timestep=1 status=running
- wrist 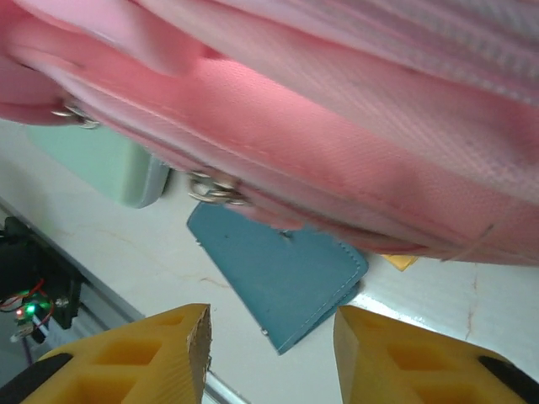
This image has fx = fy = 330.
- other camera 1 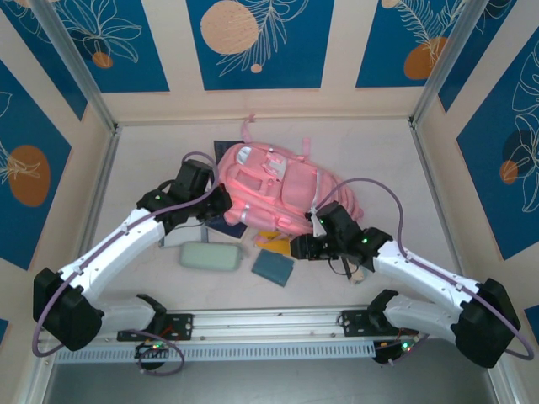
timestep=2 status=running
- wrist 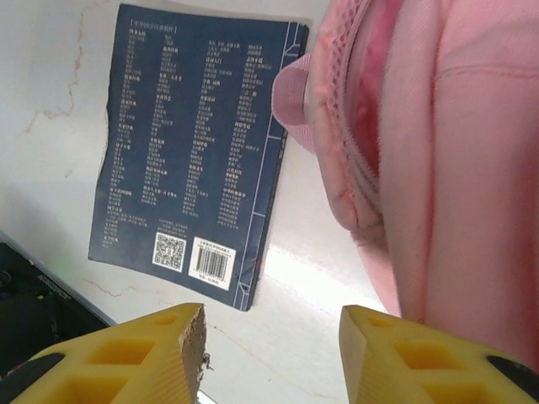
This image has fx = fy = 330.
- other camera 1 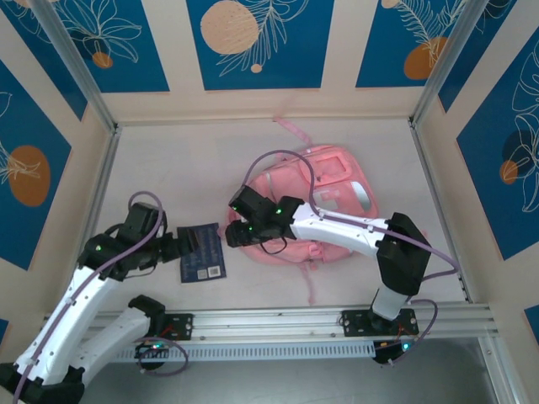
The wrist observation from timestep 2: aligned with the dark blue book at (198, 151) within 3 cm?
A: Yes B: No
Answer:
B
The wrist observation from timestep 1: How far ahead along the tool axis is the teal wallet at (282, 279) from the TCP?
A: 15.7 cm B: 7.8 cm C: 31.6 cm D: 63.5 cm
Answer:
B
